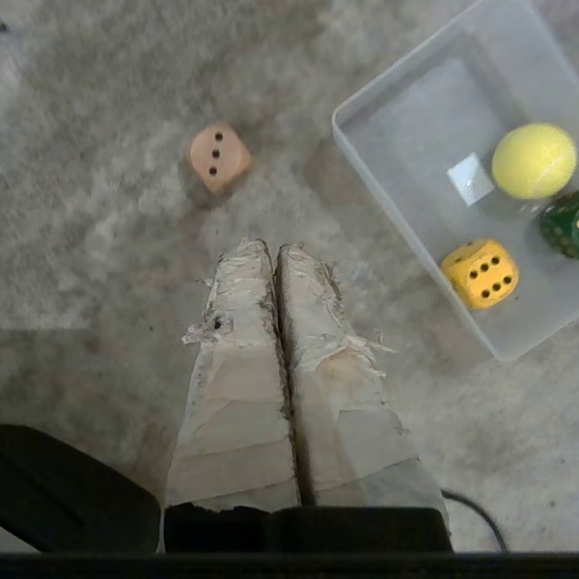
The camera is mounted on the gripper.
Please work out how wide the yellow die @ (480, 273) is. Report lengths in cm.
5.6
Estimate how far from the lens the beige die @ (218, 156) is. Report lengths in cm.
45.6
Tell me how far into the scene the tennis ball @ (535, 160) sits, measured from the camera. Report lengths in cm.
43.5
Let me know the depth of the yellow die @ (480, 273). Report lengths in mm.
455
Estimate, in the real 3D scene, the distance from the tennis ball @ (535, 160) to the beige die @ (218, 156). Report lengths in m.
0.271
